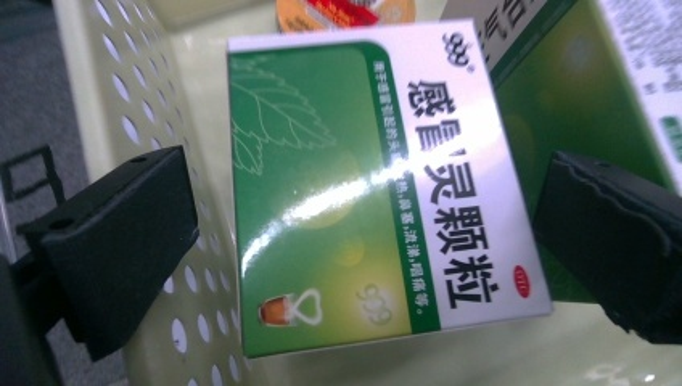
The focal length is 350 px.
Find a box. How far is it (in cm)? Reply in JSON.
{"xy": [386, 253], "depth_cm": 8.5}
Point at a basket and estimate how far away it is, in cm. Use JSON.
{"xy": [143, 45], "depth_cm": 14.2}
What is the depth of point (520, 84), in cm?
12.1
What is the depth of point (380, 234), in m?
0.086
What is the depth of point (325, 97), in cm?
9.6
